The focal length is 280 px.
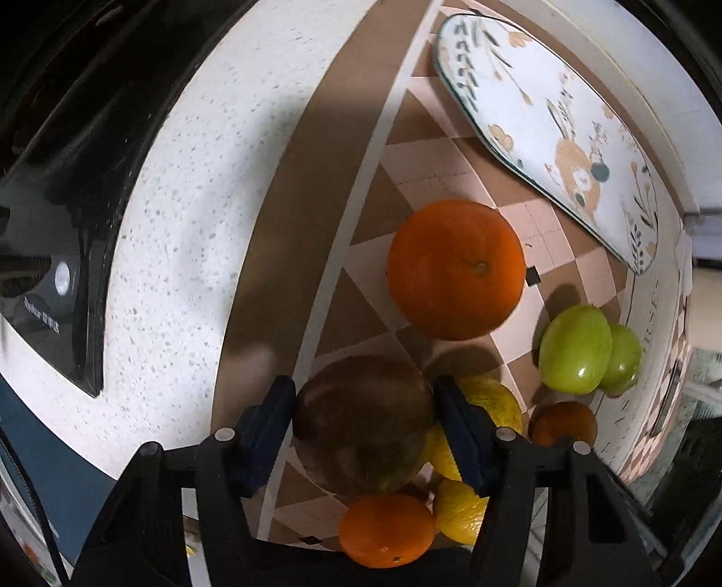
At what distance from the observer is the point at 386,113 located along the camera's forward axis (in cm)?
11.4

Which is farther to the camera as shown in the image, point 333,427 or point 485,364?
point 485,364

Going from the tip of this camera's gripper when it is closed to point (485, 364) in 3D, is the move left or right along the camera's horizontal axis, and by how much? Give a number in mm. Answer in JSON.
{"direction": "right", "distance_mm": 65}

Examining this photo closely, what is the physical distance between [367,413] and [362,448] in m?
0.012

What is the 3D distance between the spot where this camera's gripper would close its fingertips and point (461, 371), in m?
0.051

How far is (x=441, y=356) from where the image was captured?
0.130 metres

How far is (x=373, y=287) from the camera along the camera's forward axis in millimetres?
123

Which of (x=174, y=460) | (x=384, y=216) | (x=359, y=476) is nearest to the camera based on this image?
(x=174, y=460)

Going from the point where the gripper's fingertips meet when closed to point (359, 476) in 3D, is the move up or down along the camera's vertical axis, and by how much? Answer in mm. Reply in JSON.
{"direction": "down", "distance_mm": 22}

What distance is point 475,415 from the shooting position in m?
0.079

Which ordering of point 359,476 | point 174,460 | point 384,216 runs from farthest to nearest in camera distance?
point 384,216, point 359,476, point 174,460

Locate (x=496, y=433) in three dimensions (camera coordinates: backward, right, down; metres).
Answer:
(-0.067, 0.038, 0.036)

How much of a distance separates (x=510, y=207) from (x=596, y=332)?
0.079m

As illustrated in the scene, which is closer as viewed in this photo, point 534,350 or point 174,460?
point 174,460

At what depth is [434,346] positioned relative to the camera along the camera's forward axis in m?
0.129

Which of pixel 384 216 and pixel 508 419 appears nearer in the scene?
pixel 508 419

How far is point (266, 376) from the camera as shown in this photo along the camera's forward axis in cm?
12.3

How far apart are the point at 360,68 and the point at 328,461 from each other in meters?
0.185

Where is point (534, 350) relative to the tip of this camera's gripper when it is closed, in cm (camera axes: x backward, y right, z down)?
(-0.7, 10.0, -0.9)

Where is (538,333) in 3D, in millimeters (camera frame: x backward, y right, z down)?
(-136, 101, 15)

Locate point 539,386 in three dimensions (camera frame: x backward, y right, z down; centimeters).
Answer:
(-14.1, 10.9, 4.9)

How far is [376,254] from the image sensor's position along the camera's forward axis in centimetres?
12.1

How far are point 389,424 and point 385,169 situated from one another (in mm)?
107

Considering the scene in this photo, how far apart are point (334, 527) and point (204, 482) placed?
136 millimetres

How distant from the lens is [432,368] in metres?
0.130

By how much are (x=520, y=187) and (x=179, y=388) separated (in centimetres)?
21.6

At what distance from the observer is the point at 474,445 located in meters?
0.067
